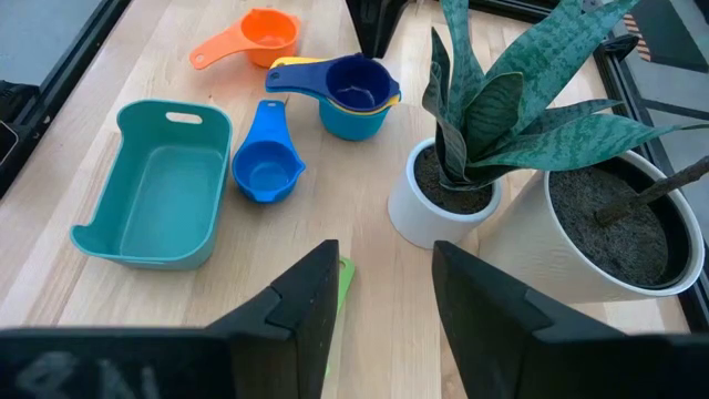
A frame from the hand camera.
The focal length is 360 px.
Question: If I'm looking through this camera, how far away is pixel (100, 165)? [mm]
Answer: Approx. 361 mm

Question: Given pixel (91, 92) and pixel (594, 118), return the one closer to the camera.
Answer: Pixel (594, 118)

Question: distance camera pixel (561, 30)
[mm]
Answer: Approx. 224 mm

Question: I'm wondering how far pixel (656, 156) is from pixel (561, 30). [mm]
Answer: Approx. 419 mm

